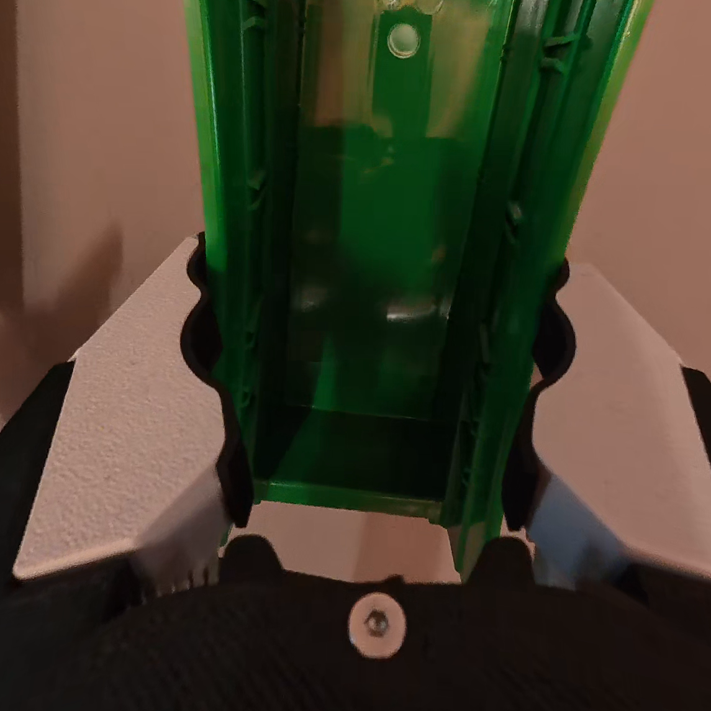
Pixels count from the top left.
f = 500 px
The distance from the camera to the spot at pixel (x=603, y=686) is 5.0 centimetres.
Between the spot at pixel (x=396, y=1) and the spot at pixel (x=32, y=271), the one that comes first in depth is the spot at pixel (x=396, y=1).
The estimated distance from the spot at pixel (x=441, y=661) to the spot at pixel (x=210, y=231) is 10.0 centimetres.
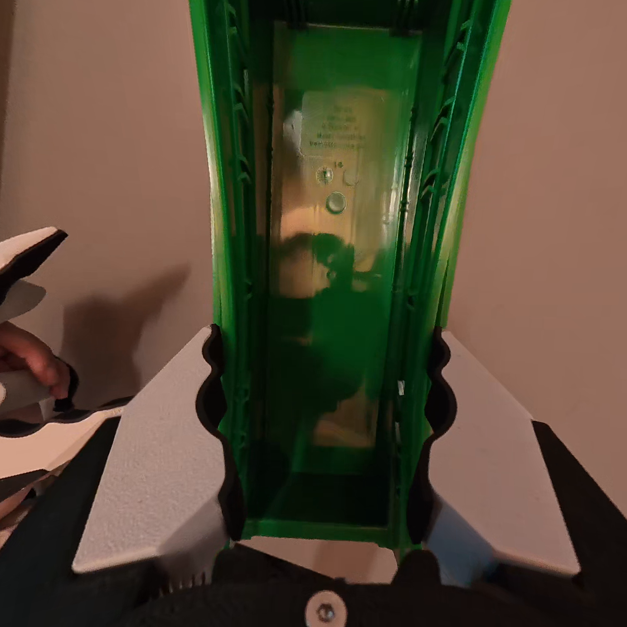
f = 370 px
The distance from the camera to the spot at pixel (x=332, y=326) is 20.5 centimetres.
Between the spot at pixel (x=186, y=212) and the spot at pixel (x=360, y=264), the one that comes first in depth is the spot at pixel (x=360, y=264).
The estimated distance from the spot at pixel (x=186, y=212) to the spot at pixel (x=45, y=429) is 17.0 centimetres.
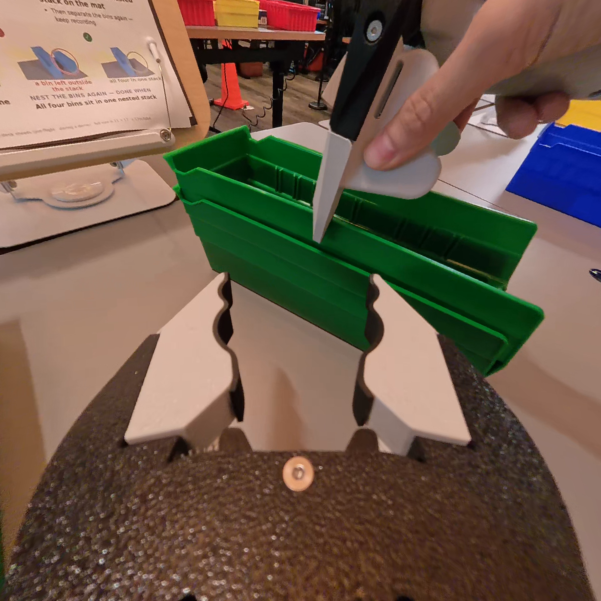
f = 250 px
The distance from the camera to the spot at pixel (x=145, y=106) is 27.4 centimetres.
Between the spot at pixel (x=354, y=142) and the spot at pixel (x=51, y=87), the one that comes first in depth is the spot at pixel (x=354, y=142).
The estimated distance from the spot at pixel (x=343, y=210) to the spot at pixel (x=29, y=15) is 31.9 centimetres.
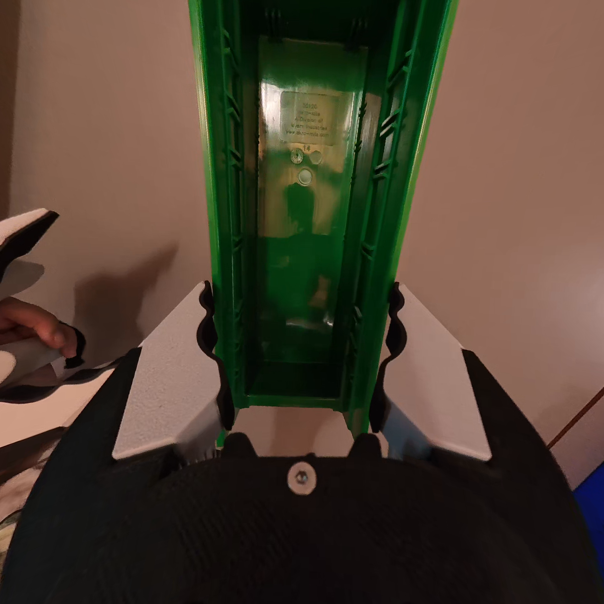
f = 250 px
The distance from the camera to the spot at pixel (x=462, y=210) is 24.8 centimetres.
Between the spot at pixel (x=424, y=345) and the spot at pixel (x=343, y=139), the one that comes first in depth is the spot at pixel (x=424, y=345).
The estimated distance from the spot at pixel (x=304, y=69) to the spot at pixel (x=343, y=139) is 4.6 centimetres.
